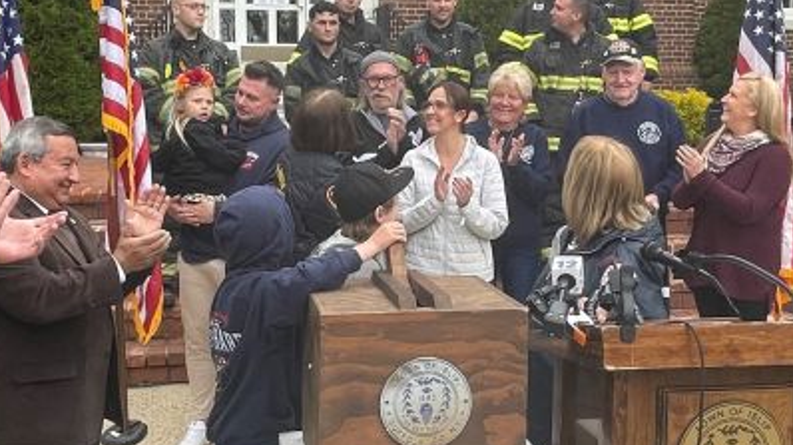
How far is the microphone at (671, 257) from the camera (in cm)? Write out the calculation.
Edge pixels: (641, 247), (699, 272)
Actual span across the view: about 17.4 cm
Apparent span = sqrt((699 - 641)^2 + (272 - 247)^2) = 63 px
Focal length: about 1060 px
Depth = focal length * actual span / apparent span = 1060 * 17.4 / 63 = 292.8 cm
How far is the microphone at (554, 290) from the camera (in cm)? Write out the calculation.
Edge pixels: (558, 253), (558, 326)
Actual span across the view: about 22.1 cm
Apparent span = 326 - 253 = 73 px
Depth = focal length * actual span / apparent span = 1060 * 22.1 / 73 = 320.9 cm
